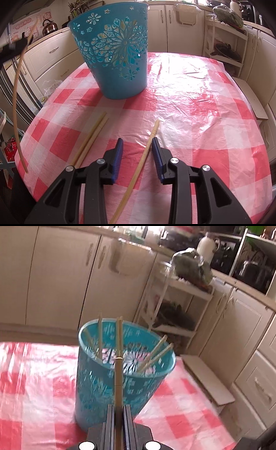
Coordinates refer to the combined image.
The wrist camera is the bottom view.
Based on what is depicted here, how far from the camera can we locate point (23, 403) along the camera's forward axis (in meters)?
0.257

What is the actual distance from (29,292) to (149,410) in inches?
40.73

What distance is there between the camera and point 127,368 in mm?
308

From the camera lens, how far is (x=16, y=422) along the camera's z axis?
22.1cm

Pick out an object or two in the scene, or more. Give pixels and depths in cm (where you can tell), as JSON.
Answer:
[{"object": "held chopstick", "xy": [117, 378]}, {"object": "basket", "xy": [93, 396], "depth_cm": 21.4}]

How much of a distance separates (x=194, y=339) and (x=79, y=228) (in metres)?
1.038

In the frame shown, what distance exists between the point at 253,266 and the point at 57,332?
1.456 m

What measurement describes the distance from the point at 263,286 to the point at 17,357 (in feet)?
4.545

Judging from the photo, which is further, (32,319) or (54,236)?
(32,319)

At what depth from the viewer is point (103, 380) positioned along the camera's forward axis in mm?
196

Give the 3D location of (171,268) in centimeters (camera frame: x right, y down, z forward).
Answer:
(20.0, -39.8, 98.7)

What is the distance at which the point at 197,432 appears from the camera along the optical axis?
0.344 meters

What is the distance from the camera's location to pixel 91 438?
80mm

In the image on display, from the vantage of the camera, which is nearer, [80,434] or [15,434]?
[15,434]

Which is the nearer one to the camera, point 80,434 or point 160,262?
point 80,434

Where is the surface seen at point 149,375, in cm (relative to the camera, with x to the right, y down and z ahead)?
(1.3, 4.1, 19.8)

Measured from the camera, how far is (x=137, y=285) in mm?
1195

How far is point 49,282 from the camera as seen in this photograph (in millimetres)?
1000
